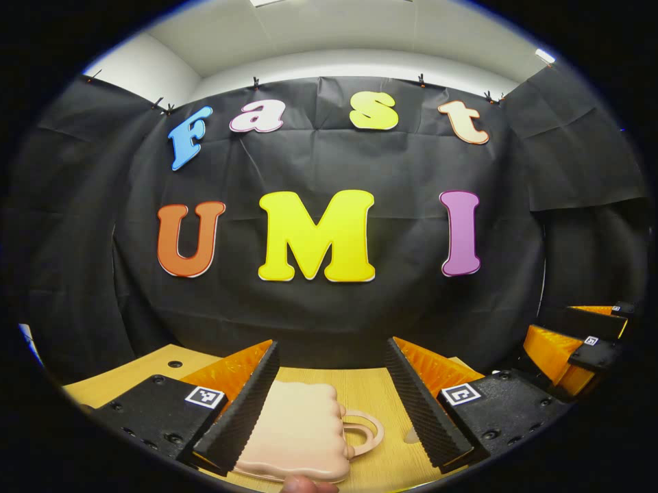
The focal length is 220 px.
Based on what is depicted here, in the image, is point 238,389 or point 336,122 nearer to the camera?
point 238,389

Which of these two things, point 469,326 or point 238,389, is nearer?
point 238,389

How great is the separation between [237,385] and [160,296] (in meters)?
0.783

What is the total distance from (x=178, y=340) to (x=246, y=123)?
3.198 ft

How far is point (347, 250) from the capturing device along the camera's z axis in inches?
23.30

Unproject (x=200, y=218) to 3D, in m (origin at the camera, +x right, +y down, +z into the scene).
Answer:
(-0.434, -0.107, 0.636)

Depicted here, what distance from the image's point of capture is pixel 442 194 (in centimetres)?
59.5

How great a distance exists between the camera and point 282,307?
22.89 inches

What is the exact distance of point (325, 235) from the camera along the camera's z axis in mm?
597

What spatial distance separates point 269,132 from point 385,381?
39.10 inches

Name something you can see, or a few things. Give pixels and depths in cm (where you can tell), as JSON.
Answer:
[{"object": "wooden table", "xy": [371, 397], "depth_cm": 42.0}, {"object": "suitcase", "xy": [296, 430]}]

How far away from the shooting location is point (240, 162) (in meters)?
0.654

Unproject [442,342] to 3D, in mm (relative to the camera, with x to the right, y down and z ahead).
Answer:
(369, 356, 578)

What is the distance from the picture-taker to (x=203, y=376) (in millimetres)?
79

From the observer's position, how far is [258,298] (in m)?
0.591

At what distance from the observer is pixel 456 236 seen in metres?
0.579

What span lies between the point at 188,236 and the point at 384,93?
962 millimetres
